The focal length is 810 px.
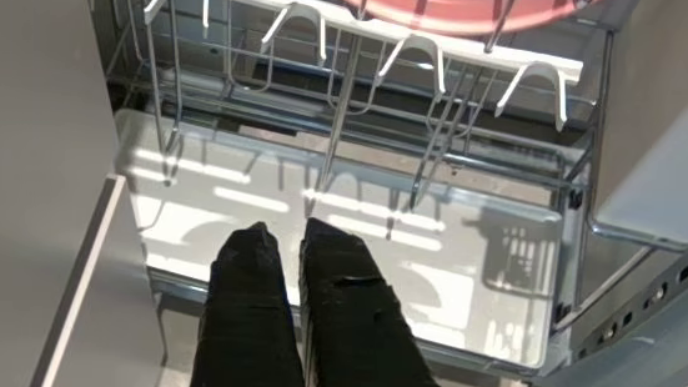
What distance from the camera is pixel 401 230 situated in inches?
29.70

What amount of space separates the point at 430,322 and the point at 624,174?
0.970 feet

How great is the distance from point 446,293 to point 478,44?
1.032 feet

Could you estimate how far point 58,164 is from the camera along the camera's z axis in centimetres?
35.8

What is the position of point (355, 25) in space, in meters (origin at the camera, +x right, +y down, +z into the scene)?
(0.004, -0.090, 0.462)

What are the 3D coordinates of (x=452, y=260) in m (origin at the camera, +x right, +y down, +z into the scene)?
(0.093, 0.061, 0.749)

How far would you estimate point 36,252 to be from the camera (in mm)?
355

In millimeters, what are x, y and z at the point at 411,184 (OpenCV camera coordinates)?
(58, -7, 774)

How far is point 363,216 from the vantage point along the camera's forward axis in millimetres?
760

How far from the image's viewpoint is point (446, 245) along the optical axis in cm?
75.3

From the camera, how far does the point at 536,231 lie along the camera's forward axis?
76.4cm

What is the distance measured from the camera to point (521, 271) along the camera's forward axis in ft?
2.46

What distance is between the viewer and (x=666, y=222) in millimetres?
486

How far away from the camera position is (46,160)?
345mm
